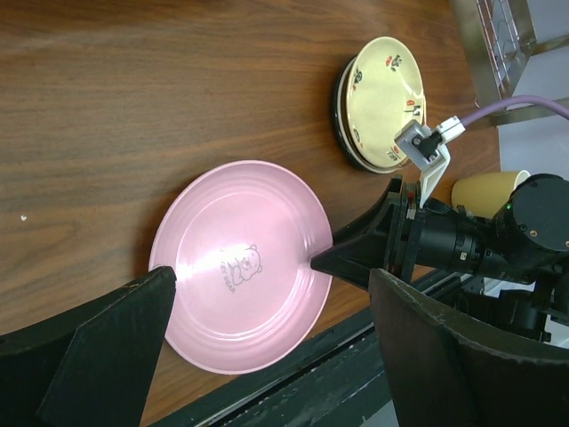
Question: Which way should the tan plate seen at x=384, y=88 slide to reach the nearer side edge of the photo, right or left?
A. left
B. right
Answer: B

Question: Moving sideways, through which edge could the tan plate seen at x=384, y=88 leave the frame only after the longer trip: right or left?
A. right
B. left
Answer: B

